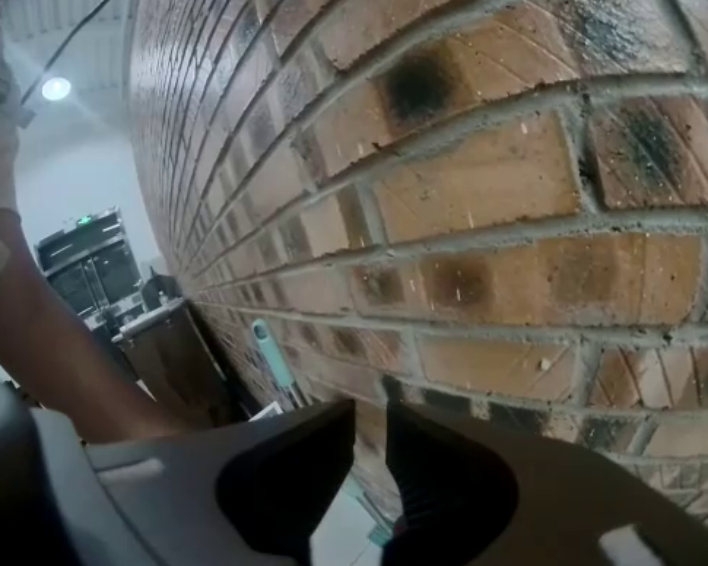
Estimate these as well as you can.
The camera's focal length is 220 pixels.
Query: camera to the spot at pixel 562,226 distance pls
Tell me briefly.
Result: The camera sees the spot at pixel 562,226 at a depth of 78 millimetres.
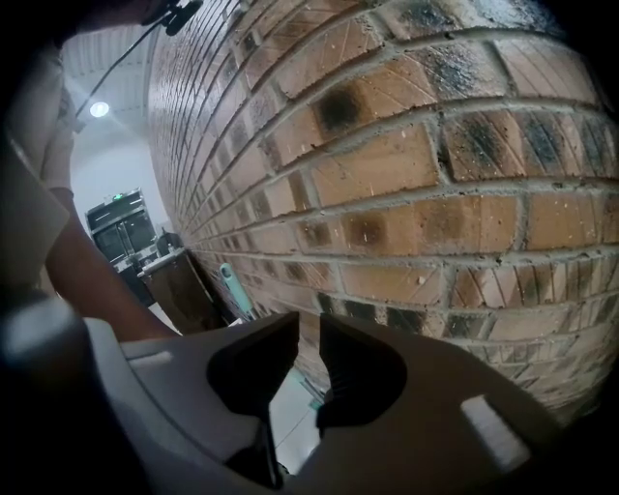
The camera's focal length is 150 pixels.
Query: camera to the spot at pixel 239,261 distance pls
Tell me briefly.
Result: The camera sees the spot at pixel 239,261 at a depth of 403 millimetres.
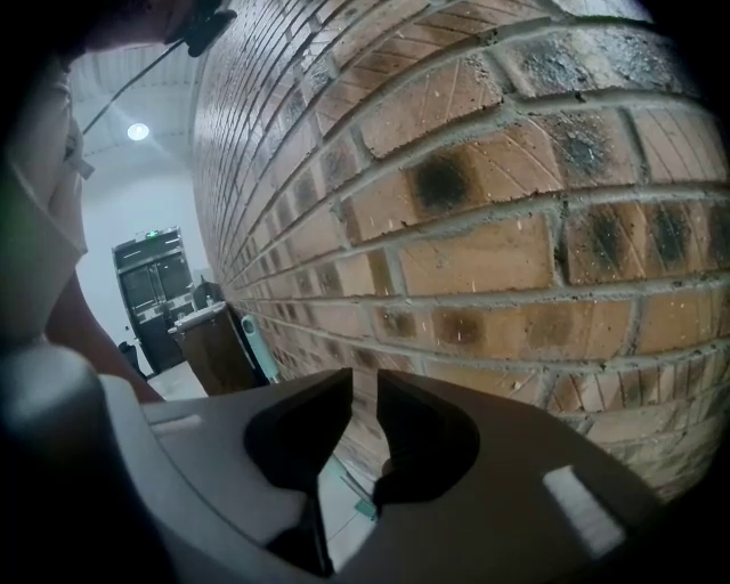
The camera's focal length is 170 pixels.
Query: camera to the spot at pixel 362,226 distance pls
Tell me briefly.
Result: The camera sees the spot at pixel 362,226 at a depth of 162 millimetres.
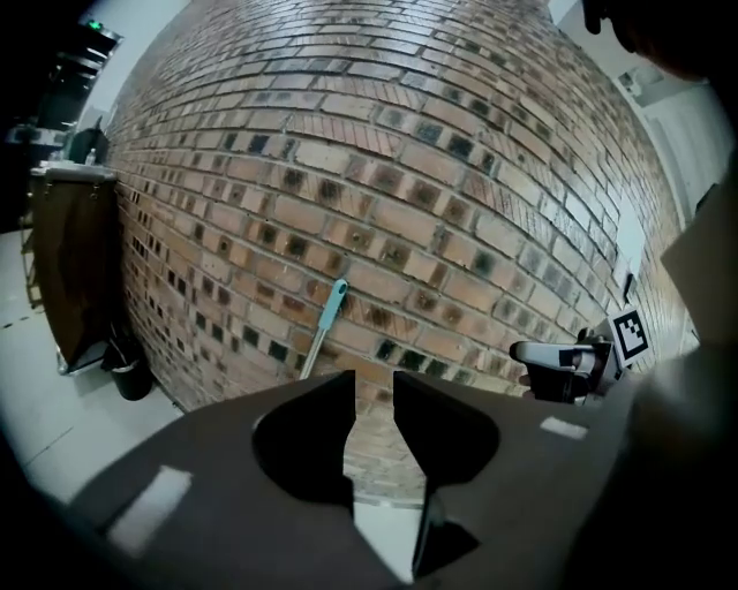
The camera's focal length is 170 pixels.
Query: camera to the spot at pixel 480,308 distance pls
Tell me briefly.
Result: The camera sees the spot at pixel 480,308 at a depth of 315 millimetres.
